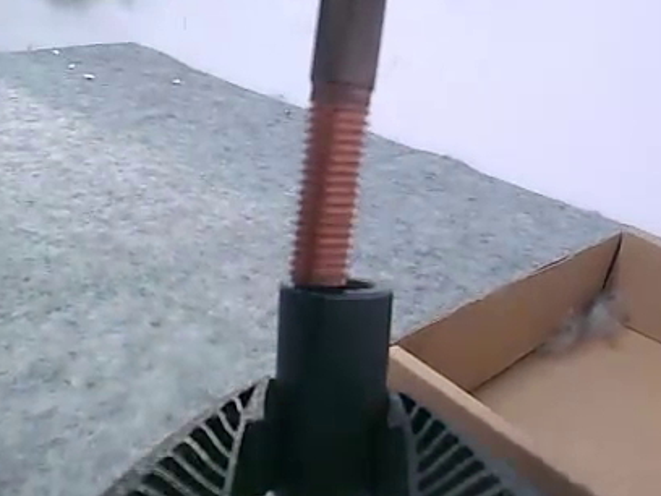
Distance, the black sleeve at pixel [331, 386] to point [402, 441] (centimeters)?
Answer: Around 1.4 cm.
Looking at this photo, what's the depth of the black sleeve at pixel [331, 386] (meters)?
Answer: It's roughly 0.111 m from the lens.
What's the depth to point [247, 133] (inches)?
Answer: The depth is 20.3 in.
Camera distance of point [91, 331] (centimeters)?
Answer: It's roughly 28.2 cm from the lens.
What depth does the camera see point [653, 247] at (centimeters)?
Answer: About 29.9 cm.
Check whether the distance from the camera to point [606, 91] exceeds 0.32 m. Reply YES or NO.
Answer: YES
